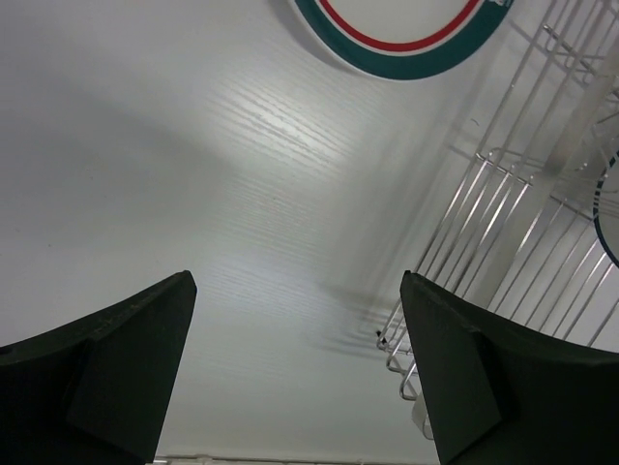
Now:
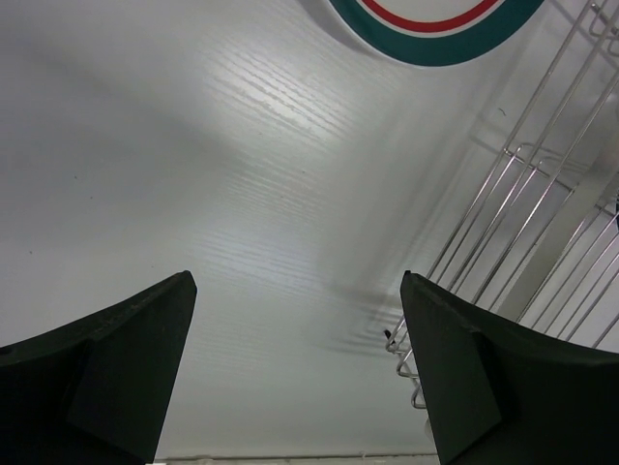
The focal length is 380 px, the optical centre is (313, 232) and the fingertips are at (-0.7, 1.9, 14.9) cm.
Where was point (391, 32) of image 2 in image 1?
[367, 52]
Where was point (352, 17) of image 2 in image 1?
[332, 40]
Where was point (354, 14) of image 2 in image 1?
[333, 38]
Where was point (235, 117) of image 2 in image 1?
[230, 126]
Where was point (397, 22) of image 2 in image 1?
[373, 44]
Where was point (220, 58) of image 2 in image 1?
[217, 76]
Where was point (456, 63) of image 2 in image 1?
[426, 77]
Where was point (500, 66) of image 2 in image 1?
[468, 80]
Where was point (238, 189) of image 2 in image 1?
[234, 191]
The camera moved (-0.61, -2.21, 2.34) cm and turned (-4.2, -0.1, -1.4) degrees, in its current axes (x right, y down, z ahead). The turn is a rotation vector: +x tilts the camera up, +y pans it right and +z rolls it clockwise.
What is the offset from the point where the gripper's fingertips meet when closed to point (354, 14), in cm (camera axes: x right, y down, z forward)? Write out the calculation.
Same point in image 1: (333, 38)
Lens distortion: small
With the camera's turn undone = (333, 38) rotated by (4.2, 0.1, 1.4) degrees = (340, 2)
Disparity in x = 340 − 354 = -14 px
Pixels from centre = 340 − 313 = 27 px
Depth = (focal length × move right − pixels from centre × move ahead) ÷ disparity = (380 × (-0.61) − 27 × 2.34) ÷ (-14) = (-231.8 − 63.18) ÷ (-14) = -294.98 ÷ (-14) = 21.1 cm
Right of the camera = (x − centre x) × depth ÷ focal length = (354 − 313) × 21.1 ÷ 380 = 2.3 cm
Down from the camera = (y − centre y) × depth ÷ focal length = (14 − 232) × 21.1 ÷ 380 = -12.1 cm
From the fingertips = (right, down, depth) − fingertips = (2.3, -12.1, 21.1) − (-0.7, 1.9, 14.9) = (3.0, -14.0, 6.2) cm
Between the fingers? no
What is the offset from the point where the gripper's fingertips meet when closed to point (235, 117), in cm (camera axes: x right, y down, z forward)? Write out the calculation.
Same point in image 1: (230, 126)
Lens distortion: small
With the camera's turn undone = (230, 126) rotated by (4.2, 0.1, 1.4) degrees = (232, 93)
Disparity in y = 93 − 117 = -24 px
Pixels from centre = 93 − 232 = -139 px
Depth = (focal length × move down − pixels from centre × move ahead) ÷ disparity = (380 × (-2.21) − (-139) × 2.34) ÷ (-24) = (-839.8 − (-325.26)) ÷ (-24) = -514.54 ÷ (-24) = 21.4 cm
Right of the camera = (x − centre x) × depth ÷ focal length = (235 − 313) × 21.4 ÷ 380 = -4.4 cm
Down from the camera = (y − centre y) × depth ÷ focal length = (117 − 232) × 21.4 ÷ 380 = -6.5 cm
From the fingertips = (right, down, depth) − fingertips = (-4.4, -6.5, 21.4) − (-0.7, 1.9, 14.9) = (-3.7, -8.4, 6.5) cm
Between the fingers? no
